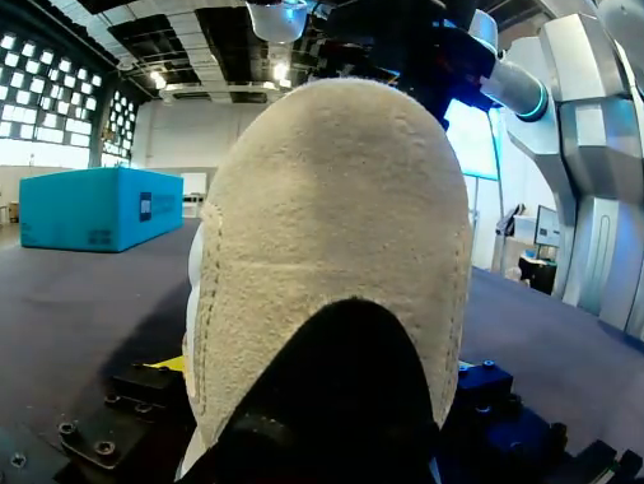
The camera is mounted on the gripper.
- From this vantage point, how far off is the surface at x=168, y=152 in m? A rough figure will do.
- approx. 5.7 m
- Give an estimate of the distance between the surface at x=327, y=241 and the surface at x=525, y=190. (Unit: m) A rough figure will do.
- approx. 3.4 m
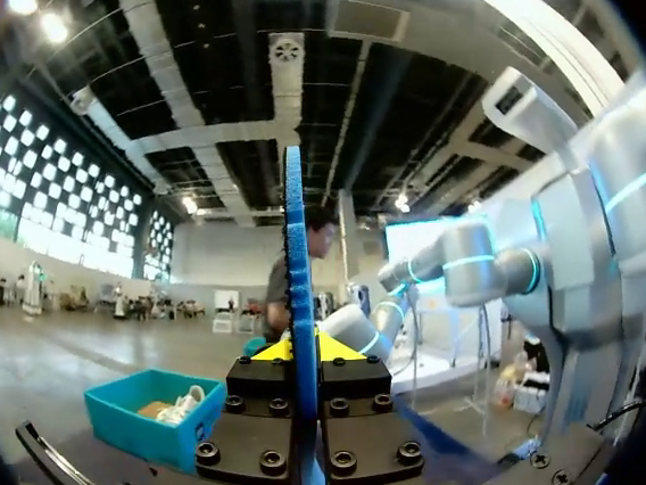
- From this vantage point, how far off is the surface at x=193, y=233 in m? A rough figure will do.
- approx. 8.1 m
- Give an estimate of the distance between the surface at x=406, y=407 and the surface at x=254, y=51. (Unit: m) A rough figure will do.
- approx. 5.3 m
